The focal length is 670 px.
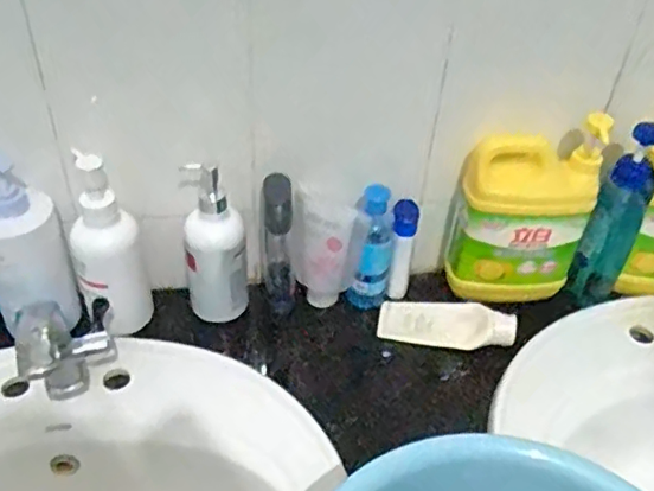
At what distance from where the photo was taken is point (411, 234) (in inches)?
30.02

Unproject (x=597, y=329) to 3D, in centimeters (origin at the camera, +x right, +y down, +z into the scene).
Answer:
(31.6, 9.7, 78.3)

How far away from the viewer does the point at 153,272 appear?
0.80 meters

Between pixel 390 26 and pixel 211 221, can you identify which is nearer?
pixel 390 26

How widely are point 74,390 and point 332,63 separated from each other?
0.42 m

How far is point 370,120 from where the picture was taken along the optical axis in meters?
0.70

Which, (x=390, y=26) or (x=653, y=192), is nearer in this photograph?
(x=390, y=26)

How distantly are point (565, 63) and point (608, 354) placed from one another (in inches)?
12.81

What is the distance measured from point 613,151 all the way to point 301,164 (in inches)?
14.10

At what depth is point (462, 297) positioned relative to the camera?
2.662ft

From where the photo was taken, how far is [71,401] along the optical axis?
0.69m

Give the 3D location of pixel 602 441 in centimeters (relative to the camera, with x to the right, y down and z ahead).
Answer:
(30.1, 21.4, 73.3)

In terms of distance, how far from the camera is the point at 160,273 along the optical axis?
800 millimetres

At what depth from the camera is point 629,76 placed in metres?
0.71

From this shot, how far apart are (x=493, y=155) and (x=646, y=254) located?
234mm

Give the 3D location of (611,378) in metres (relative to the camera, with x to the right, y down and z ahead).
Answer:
(0.313, 0.147, 0.738)

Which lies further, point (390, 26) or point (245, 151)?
point (245, 151)

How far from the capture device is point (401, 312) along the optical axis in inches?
31.45

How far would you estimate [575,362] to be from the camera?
2.463 ft

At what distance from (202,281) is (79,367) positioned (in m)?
0.15

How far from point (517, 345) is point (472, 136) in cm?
24.6
